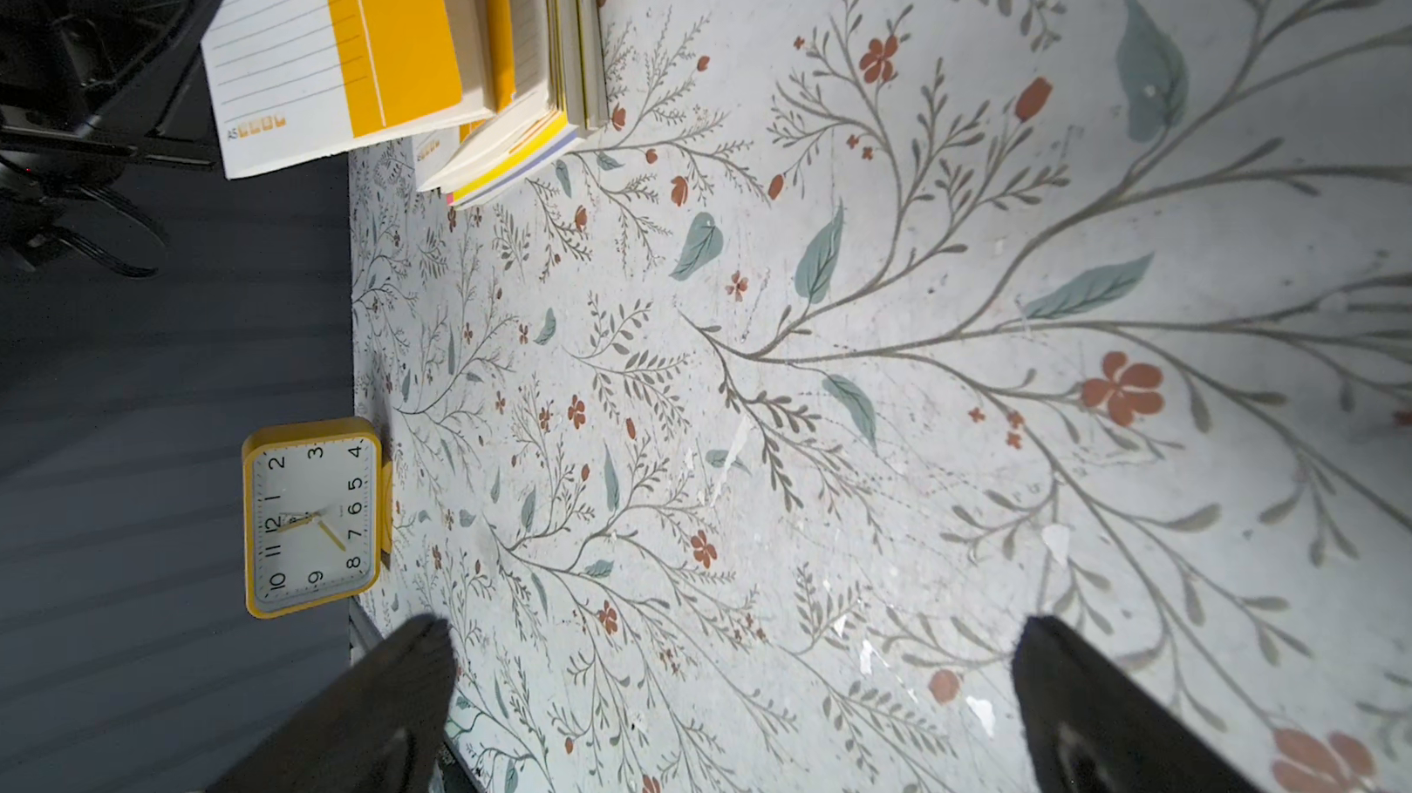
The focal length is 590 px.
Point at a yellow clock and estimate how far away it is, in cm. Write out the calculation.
Pixel: (313, 515)
Edge pixels: (316, 422), (321, 605)
Size in the image = √((321 - 316)² + (605 - 422)²) = 183 px
Real size ≈ 15.6 cm
Depth = focal length · real size / size in the image = 590 · 15.6 / 183 = 50.3 cm
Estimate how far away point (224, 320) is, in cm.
58.7
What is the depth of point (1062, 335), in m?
0.15
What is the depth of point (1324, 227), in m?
0.11
